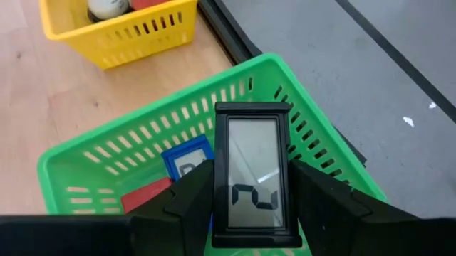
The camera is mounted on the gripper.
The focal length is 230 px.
In the left-right direction, how far is the green tray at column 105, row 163 from the fingers? A rough figure will do.
Answer:
From here, 0.09 m to the left.
depth from camera for the green tray
A rough figure will do.
Answer:
It's about 0.15 m away.
